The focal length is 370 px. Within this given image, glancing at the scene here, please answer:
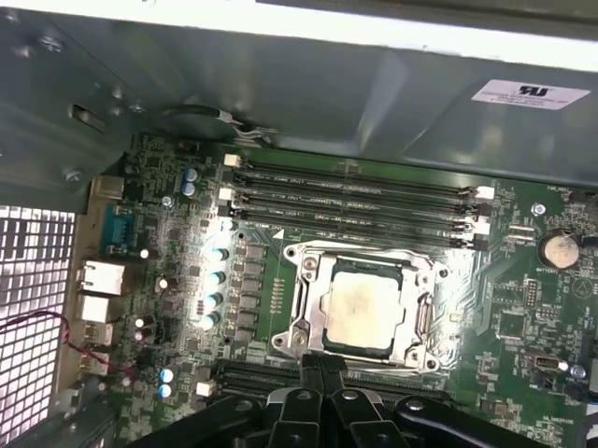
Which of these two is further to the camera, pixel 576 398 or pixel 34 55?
pixel 576 398

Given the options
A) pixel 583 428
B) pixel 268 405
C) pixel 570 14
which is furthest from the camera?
pixel 583 428

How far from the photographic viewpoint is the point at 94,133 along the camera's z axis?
0.540ft

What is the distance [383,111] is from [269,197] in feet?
0.324

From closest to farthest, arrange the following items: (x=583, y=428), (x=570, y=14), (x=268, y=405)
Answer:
(x=570, y=14) → (x=268, y=405) → (x=583, y=428)

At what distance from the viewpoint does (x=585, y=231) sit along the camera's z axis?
0.742 feet

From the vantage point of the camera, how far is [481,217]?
213 mm

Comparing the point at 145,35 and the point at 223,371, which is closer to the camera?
the point at 145,35

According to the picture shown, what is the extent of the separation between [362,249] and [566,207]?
130 millimetres

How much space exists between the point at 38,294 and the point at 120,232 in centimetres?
6.0

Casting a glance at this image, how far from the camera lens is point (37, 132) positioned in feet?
0.450

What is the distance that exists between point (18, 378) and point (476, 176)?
271mm

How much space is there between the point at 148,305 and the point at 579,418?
27.7 centimetres

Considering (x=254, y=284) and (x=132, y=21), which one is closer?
(x=132, y=21)

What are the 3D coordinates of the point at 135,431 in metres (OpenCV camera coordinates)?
(-0.104, 0.130, 0.235)

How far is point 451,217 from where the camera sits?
0.744 feet

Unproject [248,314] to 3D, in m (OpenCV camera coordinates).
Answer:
(-0.030, 0.052, 0.228)

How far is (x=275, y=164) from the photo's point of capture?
0.233 metres

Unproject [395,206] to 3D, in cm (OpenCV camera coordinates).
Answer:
(6.1, -1.4, 23.0)

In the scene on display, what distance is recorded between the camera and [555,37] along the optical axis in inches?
3.18

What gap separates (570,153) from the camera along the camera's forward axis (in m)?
0.174

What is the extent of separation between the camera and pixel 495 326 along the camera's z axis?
8.95 inches

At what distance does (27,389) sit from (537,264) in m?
0.292
